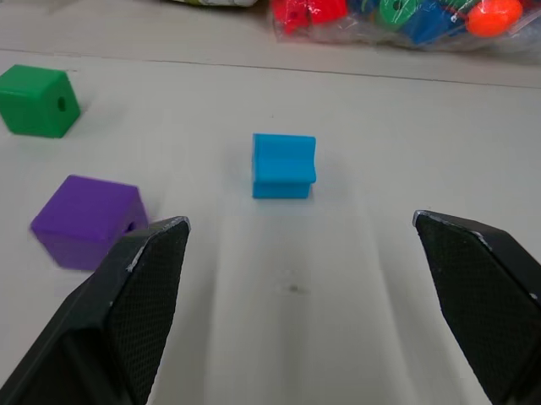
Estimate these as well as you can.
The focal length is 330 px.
Q: Under 8 centimetres from the camera, the blue block seen at (283, 165)? Yes or no?
A: No.
Q: Under 20 centimetres from the camera, point (114, 226)? Yes or no?
A: Yes.
Q: Under 57 centimetres from the camera, point (254, 29)? Yes or no?
A: Yes.
Q: Under 30 centimetres from the camera, point (234, 206)? Yes or no?
A: Yes.
Q: Under 50 centimetres from the camera, point (486, 62)? Yes or no?
A: Yes.
Q: Under 20 centimetres from the camera, point (239, 25)? Yes or no?
A: No.
